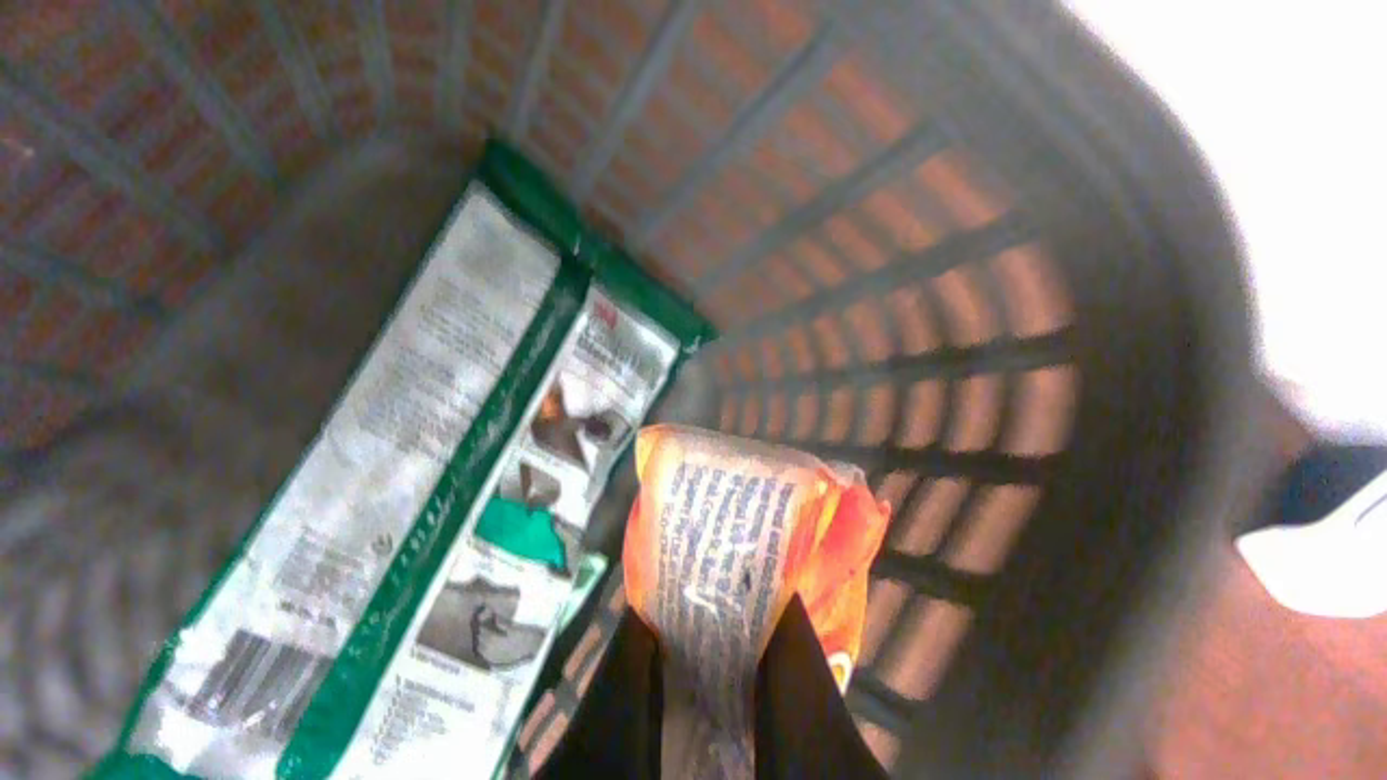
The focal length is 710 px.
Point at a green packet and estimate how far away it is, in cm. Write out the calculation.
Pixel: (350, 661)
Endpoints: (299, 460), (561, 629)
Apparent size = sqrt((561 - 299)**2 + (629 - 460)**2) = 312 px
Real size ~ 12.8 cm
Distance from the camera = focal length * real size / apparent size = 710 * 12.8 / 312 = 29.1 cm
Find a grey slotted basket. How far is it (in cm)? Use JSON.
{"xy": [893, 172], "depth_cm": 19.6}
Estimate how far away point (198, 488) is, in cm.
30.3
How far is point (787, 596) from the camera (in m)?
0.08
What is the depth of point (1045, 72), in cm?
15.2
